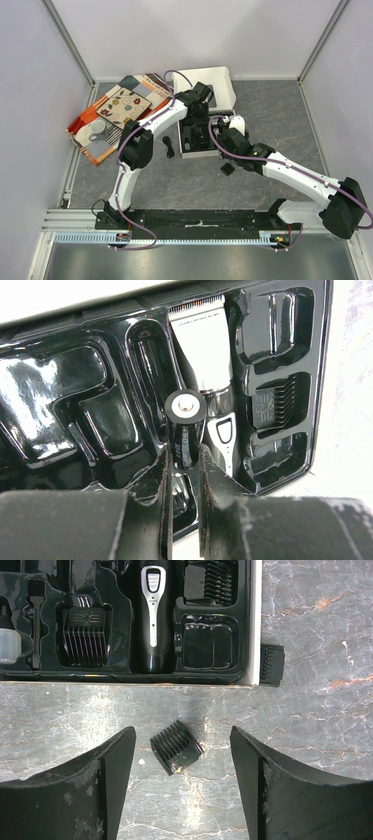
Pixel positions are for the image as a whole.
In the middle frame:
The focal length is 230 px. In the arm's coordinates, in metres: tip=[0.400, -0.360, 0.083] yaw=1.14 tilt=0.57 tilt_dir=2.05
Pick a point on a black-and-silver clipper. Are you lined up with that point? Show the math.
Black-and-silver clipper: at (203, 355)
Spot straight below the gripper: (187, 449)
Offset right in the image ~ 0.021 m
Offset up in the image ~ 0.055 m
Image right, in the arm's axes = (cos(yaw), sin(yaw)) = (cos(1.14), sin(1.14)) = (0.418, 0.909)
Image up, in the arm's axes = (-sin(yaw), cos(yaw)) = (-0.909, 0.418)
Move = offset right * image right + offset up * image up = 0.021 * (0.418, 0.909) + 0.055 * (-0.909, 0.418) = (-0.041, 0.042) m
New position = tip + move = (0.400, -0.360) + (-0.041, 0.042) = (0.359, -0.318) m
Distance to move = sqrt((-0.041)**2 + 0.042**2) = 0.059 m
Lined up (within 0.02 m)? 0.059 >= 0.02, so no
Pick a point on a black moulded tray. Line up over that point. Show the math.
Black moulded tray: at (53, 390)
Spot straight below the gripper: (187, 449)
Offset right in the image ~ -0.078 m
Offset up in the image ~ 0.031 m
Image right, in the arm's axes = (cos(yaw), sin(yaw)) = (cos(1.14), sin(1.14)) = (0.418, 0.909)
Image up, in the arm's axes = (-sin(yaw), cos(yaw)) = (-0.909, 0.418)
Move = offset right * image right + offset up * image up = -0.078 * (0.418, 0.909) + 0.031 * (-0.909, 0.418) = (-0.061, -0.058) m
New position = tip + move = (0.400, -0.360) + (-0.061, -0.058) = (0.339, -0.418) m
Distance to move = sqrt((-0.061)**2 + (-0.058)**2) = 0.084 m
Lined up before the move (within 0.02 m)? 0.084 >= 0.02, so no
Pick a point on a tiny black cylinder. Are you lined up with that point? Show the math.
Tiny black cylinder: at (185, 426)
Spot straight below the gripper: (187, 449)
Offset right in the image ~ -0.012 m
Offset up in the image ~ 0.034 m
Image right, in the arm's axes = (cos(yaw), sin(yaw)) = (cos(1.14), sin(1.14)) = (0.418, 0.909)
Image up, in the arm's axes = (-sin(yaw), cos(yaw)) = (-0.909, 0.418)
Move = offset right * image right + offset up * image up = -0.012 * (0.418, 0.909) + 0.034 * (-0.909, 0.418) = (-0.036, 0.003) m
New position = tip + move = (0.400, -0.360) + (-0.036, 0.003) = (0.364, -0.357) m
Distance to move = sqrt((-0.036)**2 + 0.003**2) = 0.036 m
Lined up (within 0.02 m)? 0.036 >= 0.02, so no
